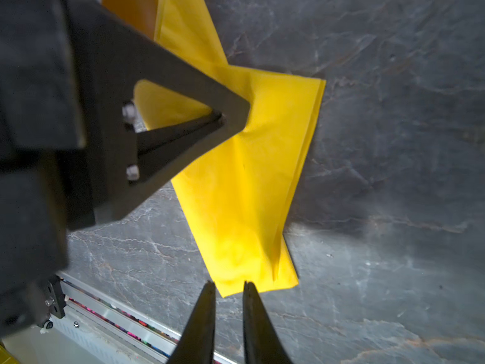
Input: What lateral offset separates the paper napkin @ [243, 188] from the gripper's fingertips in meters? Tell me briefly.
Output: Taken left-right from the claw, the paper napkin @ [243, 188] is located 0.011 m right.
Input: How far does the paper napkin @ [243, 188] lie from the point of view of this shot in meters? Tell me briefly.
Output: The distance between the lens and the paper napkin @ [243, 188] is 0.128 m.
